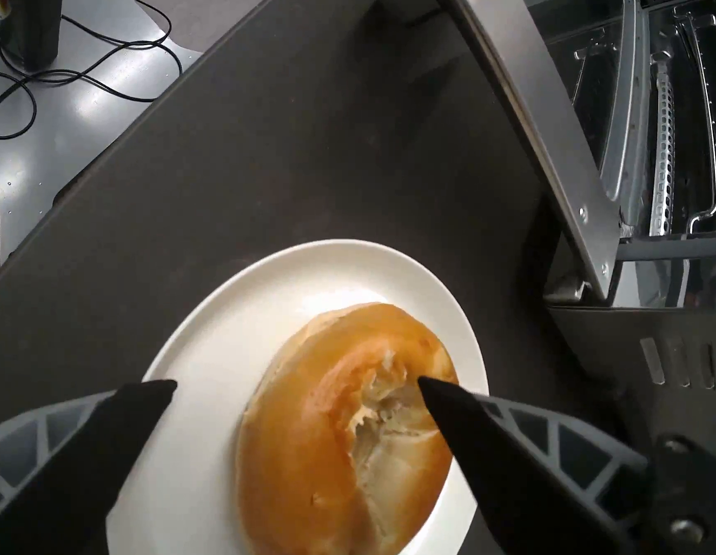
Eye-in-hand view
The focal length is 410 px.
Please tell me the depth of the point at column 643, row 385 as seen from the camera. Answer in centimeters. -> 25.5 centimetres
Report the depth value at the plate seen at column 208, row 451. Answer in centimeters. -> 13.0 centimetres
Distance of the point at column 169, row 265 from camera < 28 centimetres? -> Yes
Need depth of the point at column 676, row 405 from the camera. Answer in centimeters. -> 25.3 centimetres
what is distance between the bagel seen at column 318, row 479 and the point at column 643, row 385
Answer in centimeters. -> 24.2 centimetres
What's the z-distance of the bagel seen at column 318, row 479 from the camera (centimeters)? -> 11.6 centimetres
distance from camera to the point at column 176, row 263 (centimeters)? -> 13.1 centimetres
